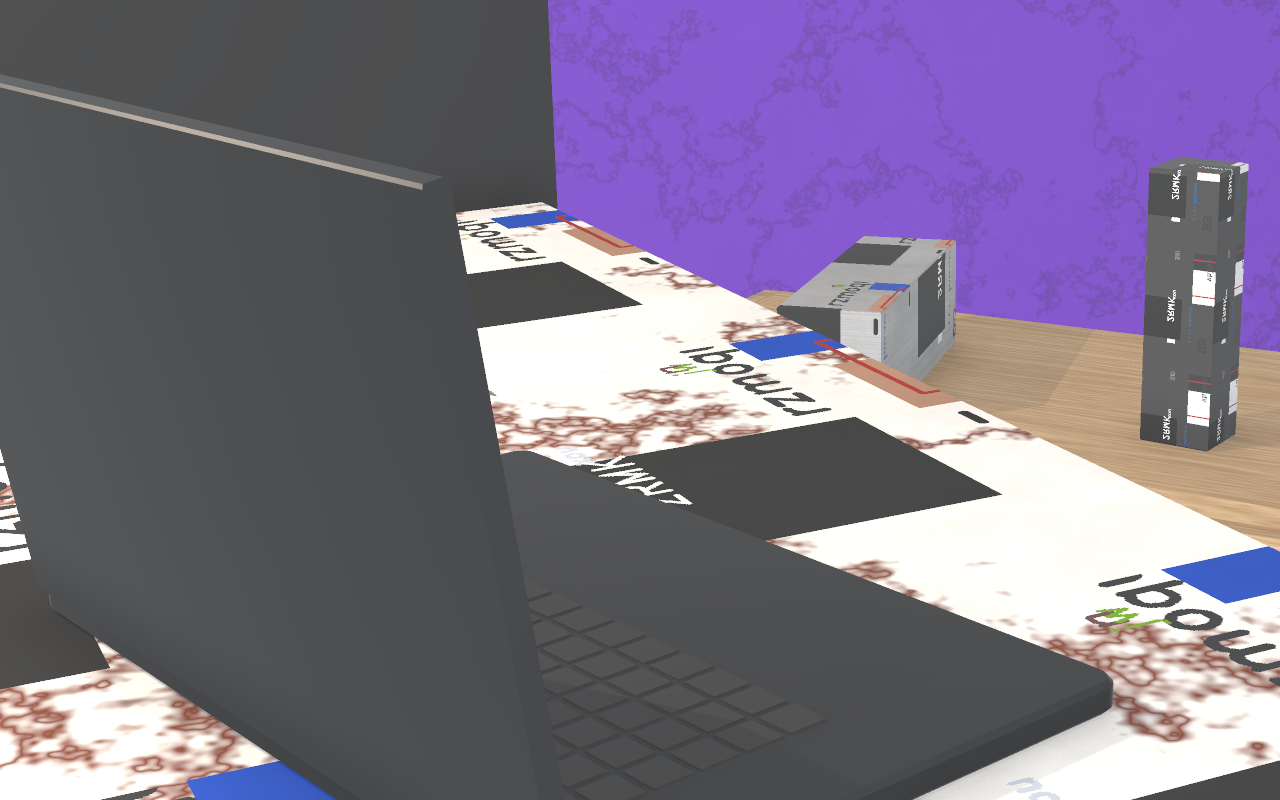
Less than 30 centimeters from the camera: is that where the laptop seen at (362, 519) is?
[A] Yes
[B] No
[B] No

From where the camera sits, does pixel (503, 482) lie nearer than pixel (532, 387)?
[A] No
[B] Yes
[B] Yes

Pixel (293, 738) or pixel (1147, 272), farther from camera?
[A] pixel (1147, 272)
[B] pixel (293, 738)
[A] pixel (1147, 272)

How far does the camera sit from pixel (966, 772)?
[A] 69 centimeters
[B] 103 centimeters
[A] 69 centimeters

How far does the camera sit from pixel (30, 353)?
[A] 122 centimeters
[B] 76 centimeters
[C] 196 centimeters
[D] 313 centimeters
[B] 76 centimeters

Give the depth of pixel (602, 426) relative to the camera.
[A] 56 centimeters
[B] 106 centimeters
[B] 106 centimeters

